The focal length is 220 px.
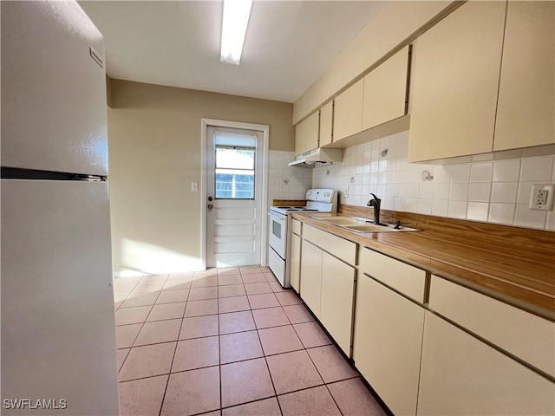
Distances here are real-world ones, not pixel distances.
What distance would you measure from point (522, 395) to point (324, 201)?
222 centimetres

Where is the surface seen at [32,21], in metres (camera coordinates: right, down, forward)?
(-0.55, -0.42, 0.49)

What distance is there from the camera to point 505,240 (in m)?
1.12

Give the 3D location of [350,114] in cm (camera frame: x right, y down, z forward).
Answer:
(64, -82, 192)

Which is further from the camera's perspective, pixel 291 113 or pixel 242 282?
pixel 291 113

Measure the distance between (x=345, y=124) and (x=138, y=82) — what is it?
2.51m

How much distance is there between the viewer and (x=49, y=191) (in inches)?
21.5

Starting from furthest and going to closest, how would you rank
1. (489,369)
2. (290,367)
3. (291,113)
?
(291,113)
(290,367)
(489,369)

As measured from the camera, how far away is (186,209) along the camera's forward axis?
114 inches

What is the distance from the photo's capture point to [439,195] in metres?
1.47

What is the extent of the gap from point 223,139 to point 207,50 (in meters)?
1.14

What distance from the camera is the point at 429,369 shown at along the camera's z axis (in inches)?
33.8

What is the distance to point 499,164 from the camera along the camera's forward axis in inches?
46.3

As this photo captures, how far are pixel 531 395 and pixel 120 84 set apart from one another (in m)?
3.80

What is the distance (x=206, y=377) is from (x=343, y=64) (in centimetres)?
262

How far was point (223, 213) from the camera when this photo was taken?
10.2 feet

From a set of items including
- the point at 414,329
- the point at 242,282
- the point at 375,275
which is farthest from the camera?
the point at 242,282

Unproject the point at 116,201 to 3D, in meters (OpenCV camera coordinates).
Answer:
(-1.96, -0.08, 2.66)

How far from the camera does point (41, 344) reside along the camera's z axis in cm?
51

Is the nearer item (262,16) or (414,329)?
(414,329)

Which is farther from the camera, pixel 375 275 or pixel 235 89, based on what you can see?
pixel 235 89

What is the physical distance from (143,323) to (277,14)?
2677 millimetres

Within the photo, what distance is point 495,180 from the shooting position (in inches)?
46.8
